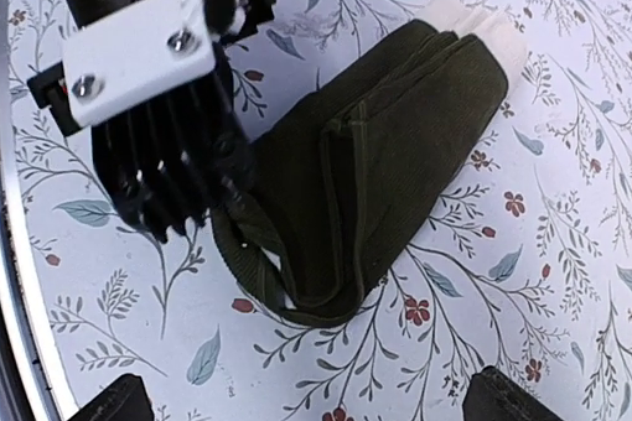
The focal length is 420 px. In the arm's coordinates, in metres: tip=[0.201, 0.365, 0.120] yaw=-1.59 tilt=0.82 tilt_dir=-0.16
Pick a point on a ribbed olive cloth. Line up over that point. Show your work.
Ribbed olive cloth: pixel (357, 165)
Where the gripper would land: (275, 367)
Offset right in the picture ≈ 0.042 m
Offset up in the picture ≈ 0.103 m
Picture right, in the arm's axes = (cos(yaw), sin(yaw)) = (cos(-1.59), sin(-1.59)) = (-0.019, -1.000)
Picture up, in the arm's axes = (-sin(yaw), cos(yaw)) = (1.000, -0.019)
Move = offset right × picture right + offset up × picture up = 0.042 × (-0.019, -1.000) + 0.103 × (1.000, -0.019) = (0.102, -0.044) m
New position = tip + move = (0.201, 0.365) + (0.102, -0.044) = (0.303, 0.321) m
Length of the move = √(0.102² + (-0.044)²) = 0.111 m
Lined up before moving (within 0.02 m)? 0.111 ≥ 0.02, so no
